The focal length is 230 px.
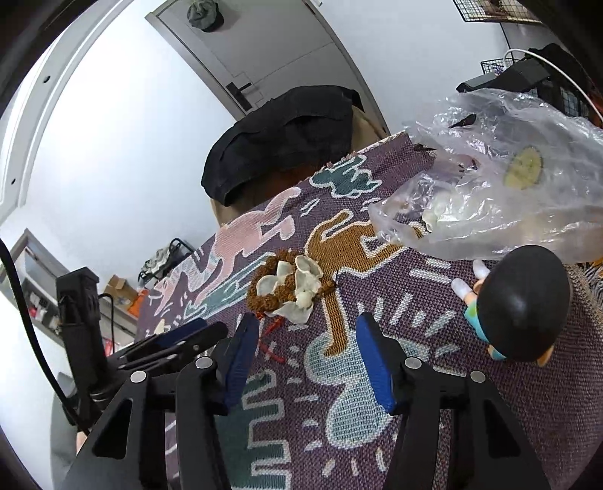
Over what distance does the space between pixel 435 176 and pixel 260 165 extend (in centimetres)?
47.0

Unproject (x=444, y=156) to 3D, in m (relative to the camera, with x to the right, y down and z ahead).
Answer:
(0.144, -0.107, 0.191)

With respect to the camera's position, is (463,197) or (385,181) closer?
(463,197)

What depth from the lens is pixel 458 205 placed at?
140 millimetres

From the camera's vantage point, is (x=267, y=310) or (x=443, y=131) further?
(x=267, y=310)

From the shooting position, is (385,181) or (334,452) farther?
(385,181)

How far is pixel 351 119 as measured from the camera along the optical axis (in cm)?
48.5

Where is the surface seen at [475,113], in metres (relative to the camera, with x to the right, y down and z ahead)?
(0.183, -0.157, 0.161)

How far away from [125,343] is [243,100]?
130.59 inches

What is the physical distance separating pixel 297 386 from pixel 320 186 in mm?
301

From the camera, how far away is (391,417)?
137mm

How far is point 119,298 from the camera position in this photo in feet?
6.538

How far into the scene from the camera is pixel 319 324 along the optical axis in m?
0.229

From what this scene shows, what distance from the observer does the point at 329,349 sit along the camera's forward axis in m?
0.205

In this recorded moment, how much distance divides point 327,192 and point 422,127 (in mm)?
196

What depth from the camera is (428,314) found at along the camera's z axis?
0.564ft

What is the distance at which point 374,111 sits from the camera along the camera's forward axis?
4.526 feet

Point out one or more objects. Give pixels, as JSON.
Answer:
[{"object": "bead bracelet", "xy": [279, 290]}, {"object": "red cord", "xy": [274, 326]}]
